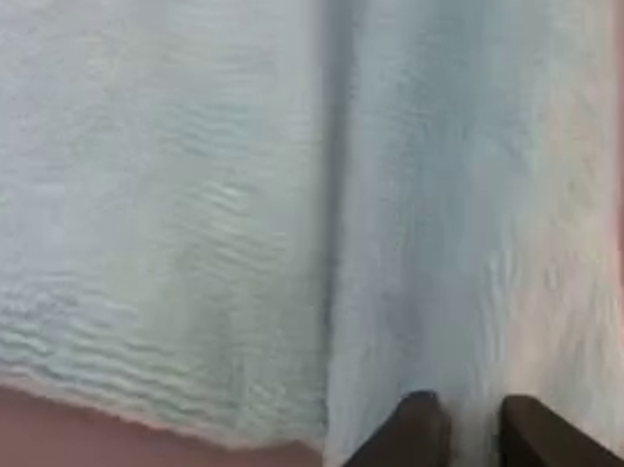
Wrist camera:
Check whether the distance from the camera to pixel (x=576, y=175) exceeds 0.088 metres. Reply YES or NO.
YES
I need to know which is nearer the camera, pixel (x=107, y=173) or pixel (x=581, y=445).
pixel (x=581, y=445)
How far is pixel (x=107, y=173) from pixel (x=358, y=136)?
0.042 metres
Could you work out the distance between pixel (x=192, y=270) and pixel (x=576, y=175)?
0.064 metres
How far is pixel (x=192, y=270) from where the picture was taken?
0.127 metres
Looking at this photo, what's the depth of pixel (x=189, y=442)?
0.123 metres
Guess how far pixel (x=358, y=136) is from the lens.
0.134 metres
